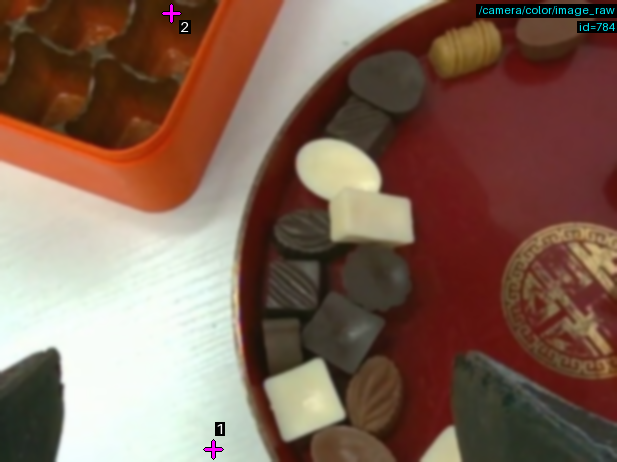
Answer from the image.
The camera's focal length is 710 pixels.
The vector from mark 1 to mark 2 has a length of 8.0 inches.
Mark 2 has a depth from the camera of 13.4 inches.
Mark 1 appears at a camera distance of 11.9 inches.
